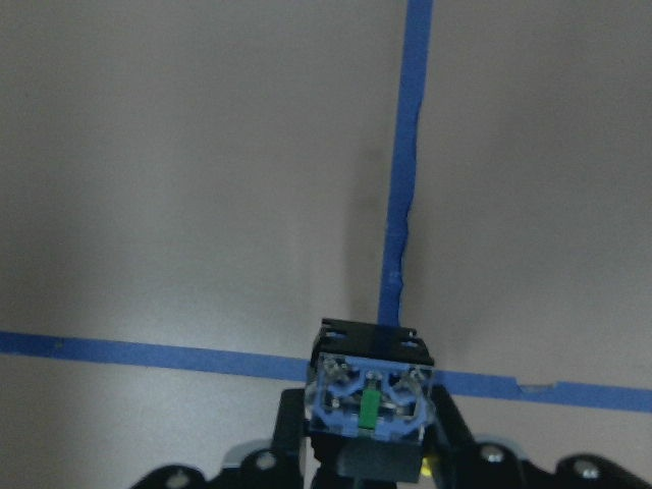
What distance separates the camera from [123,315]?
19.9cm

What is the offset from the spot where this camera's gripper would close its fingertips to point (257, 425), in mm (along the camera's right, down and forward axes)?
(-42, 18, 40)

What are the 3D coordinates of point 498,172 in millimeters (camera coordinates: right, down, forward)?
(68, -29, 187)

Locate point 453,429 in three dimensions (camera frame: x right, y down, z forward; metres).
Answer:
(0.034, 0.049, 0.127)

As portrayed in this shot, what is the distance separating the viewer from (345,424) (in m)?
0.133

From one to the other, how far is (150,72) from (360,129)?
0.087 meters

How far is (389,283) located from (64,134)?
0.147 m

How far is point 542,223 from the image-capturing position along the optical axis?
0.188m

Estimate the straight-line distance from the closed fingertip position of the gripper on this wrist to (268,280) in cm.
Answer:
6.7

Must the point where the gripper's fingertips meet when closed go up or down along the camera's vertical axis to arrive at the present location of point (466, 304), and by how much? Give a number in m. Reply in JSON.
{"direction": "up", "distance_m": 0.034}

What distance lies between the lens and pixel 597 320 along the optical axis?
190 mm

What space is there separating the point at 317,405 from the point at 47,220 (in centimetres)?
14.2

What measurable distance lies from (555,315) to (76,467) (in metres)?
0.214

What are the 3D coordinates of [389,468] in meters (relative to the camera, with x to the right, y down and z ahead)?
(0.018, 0.063, 0.134)

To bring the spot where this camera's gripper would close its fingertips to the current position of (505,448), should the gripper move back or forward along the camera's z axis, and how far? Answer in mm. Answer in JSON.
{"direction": "back", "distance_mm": 46}

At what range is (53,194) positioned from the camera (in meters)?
0.196

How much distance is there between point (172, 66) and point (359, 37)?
0.075m

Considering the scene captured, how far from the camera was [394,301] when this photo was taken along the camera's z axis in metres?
0.193

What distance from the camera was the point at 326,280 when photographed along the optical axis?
194 mm

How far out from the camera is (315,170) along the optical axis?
190 mm

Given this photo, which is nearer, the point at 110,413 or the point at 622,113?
the point at 622,113

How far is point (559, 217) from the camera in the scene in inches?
7.38

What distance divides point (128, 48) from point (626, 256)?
0.706ft

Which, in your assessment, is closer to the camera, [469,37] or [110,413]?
[469,37]
